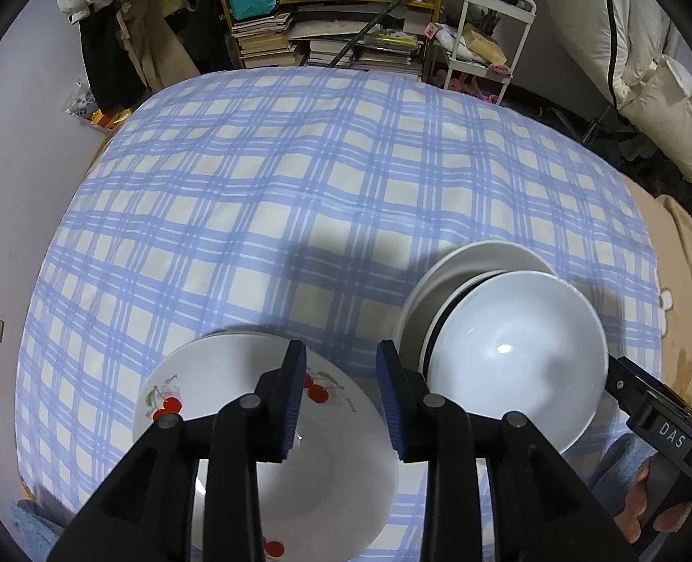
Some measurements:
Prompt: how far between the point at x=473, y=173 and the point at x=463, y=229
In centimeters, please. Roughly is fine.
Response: 7 centimeters

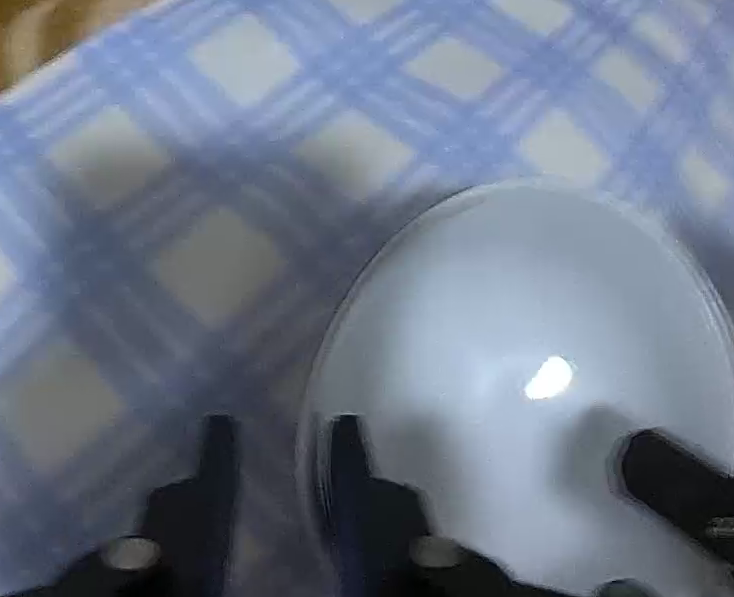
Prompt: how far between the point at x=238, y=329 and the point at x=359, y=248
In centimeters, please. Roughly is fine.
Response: 4 centimeters

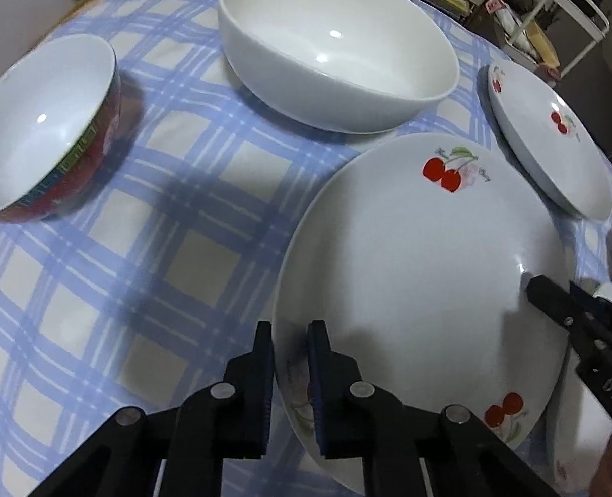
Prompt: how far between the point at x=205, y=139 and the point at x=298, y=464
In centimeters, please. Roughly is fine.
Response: 17 centimeters

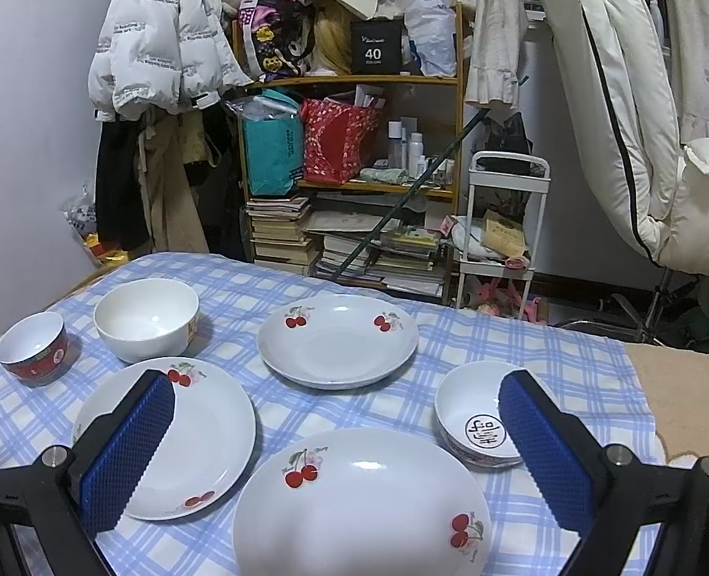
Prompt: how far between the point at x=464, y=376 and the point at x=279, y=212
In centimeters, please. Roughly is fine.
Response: 97 centimeters

